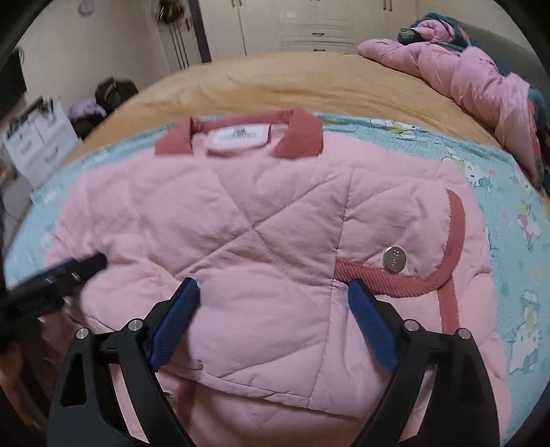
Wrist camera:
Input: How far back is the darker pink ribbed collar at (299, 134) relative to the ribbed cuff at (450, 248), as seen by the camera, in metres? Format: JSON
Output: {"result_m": 0.146}
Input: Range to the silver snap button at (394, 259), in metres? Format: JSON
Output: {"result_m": 0.093}
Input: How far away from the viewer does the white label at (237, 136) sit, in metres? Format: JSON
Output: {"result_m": 0.267}
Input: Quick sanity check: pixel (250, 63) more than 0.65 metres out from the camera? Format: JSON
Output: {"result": true}
